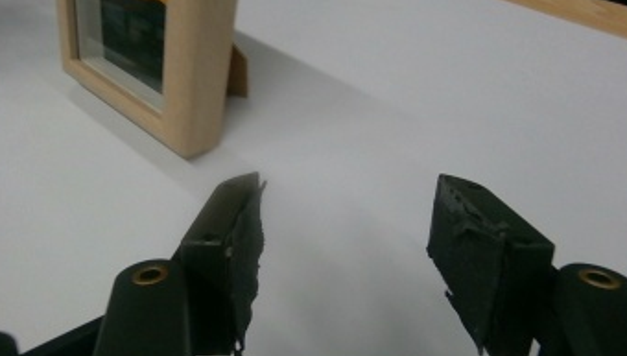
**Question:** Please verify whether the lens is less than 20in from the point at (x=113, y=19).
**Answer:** yes

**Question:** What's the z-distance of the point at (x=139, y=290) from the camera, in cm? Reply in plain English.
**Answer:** In this image, the depth of the point at (x=139, y=290) is roughly 6.3cm.

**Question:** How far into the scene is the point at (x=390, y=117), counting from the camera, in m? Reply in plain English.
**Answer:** In this image, the depth of the point at (x=390, y=117) is roughly 0.243m.

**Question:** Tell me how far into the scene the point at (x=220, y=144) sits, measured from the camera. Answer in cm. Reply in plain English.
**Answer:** Along the camera's viewing axis, the point at (x=220, y=144) is 23.0cm out.

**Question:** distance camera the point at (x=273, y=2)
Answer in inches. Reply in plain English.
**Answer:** The z-distance from the camera to the point at (x=273, y=2) is 13.1in.

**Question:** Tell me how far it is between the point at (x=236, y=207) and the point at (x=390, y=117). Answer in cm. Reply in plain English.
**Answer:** The 3D distance between the point at (x=236, y=207) and the point at (x=390, y=117) comes to 17.8cm.

